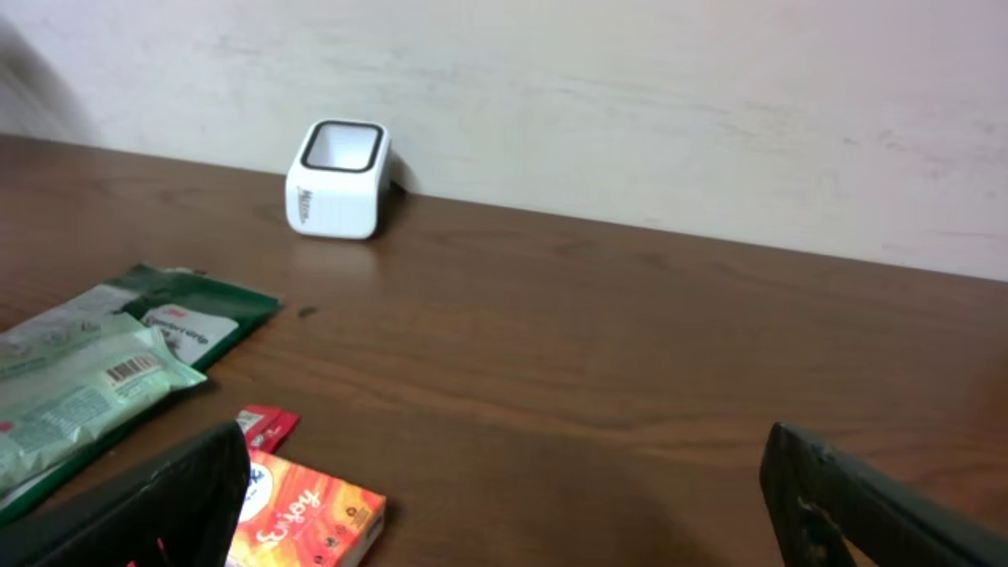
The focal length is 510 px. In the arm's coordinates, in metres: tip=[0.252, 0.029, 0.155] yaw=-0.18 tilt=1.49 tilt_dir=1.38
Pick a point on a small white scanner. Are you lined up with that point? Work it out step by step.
Small white scanner: at (337, 175)
Going straight down, the gripper lands: below the image
Error right in the image ≈ -0.151 m
Error up in the image ≈ 0.403 m
Image right, in the arm's axes = (cos(yaw), sin(yaw)) = (cos(-0.18), sin(-0.18)) = (0.984, -0.179)
Image up, in the arm's axes = (-sin(yaw), cos(yaw)) = (0.179, 0.984)
Move = error right × image right + error up × image up = -0.151 × (0.984, -0.179) + 0.403 × (0.179, 0.984) = (-0.076, 0.424) m
New position = tip + move = (0.252, 0.029) + (-0.076, 0.424) = (0.176, 0.453) m
Length of the move = √((-0.076)² + 0.424²) = 0.431 m
Lined up (within 0.02 m)? 0.431 ≥ 0.02, so no
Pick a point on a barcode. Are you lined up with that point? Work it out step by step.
Barcode: at (142, 363)
Going straight down, the gripper lands: below the image
Error right in the image ≈ -0.201 m
Error up in the image ≈ 0.166 m
Image right, in the arm's axes = (cos(yaw), sin(yaw)) = (cos(-0.18), sin(-0.18)) = (0.984, -0.179)
Image up, in the arm's axes = (-sin(yaw), cos(yaw)) = (0.179, 0.984)
Move = error right × image right + error up × image up = -0.201 × (0.984, -0.179) + 0.166 × (0.179, 0.984) = (-0.168, 0.199) m
New position = tip + move = (0.252, 0.029) + (-0.168, 0.199) = (0.084, 0.228) m
Length of the move = √((-0.168)² + 0.199²) = 0.260 m
Lined up (within 0.02 m)? 0.260 ≥ 0.02, so no
